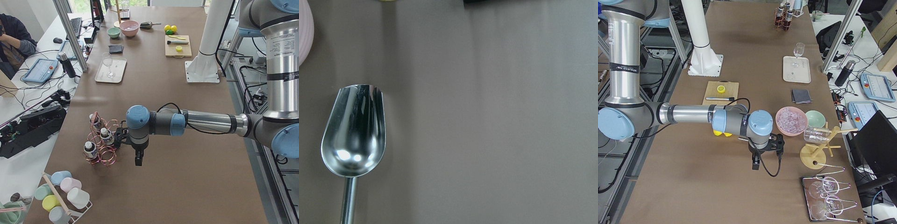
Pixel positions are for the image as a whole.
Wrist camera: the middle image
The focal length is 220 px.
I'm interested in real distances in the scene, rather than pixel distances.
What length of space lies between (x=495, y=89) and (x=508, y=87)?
0.021 meters

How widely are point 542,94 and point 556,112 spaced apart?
0.040m

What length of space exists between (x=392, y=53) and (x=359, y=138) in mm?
147

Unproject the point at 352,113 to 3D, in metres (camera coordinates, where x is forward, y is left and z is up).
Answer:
(0.338, 0.151, -0.004)

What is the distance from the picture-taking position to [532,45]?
36.3 cm

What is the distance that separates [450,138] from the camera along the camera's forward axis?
0.365m

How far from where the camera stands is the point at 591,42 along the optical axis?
363 millimetres

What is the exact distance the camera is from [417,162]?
36.6 cm

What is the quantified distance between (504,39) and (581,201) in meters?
0.305

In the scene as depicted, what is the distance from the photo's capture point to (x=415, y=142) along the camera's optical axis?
1.198ft

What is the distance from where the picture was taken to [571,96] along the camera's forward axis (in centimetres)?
36.4

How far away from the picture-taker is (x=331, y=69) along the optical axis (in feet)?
1.190

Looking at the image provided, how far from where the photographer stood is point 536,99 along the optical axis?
364mm

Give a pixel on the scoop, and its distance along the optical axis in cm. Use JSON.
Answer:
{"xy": [353, 136], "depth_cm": 33.0}

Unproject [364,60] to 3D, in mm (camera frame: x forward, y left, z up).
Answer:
(363, 142, 85)
